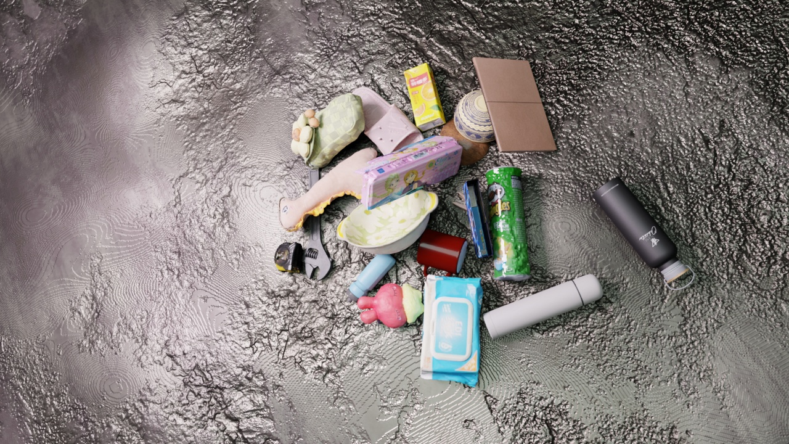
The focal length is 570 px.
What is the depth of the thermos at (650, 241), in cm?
105.2
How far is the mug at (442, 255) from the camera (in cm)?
113.8
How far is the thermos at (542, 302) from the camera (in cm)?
107.4
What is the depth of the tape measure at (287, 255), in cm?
122.2
